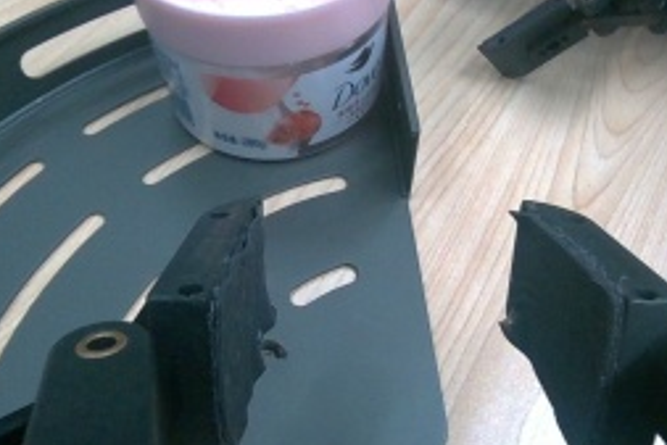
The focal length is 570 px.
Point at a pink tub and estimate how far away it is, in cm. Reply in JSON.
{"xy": [259, 22], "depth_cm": 17.7}
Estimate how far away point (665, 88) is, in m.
0.260
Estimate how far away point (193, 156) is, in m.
0.235
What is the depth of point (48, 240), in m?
0.213
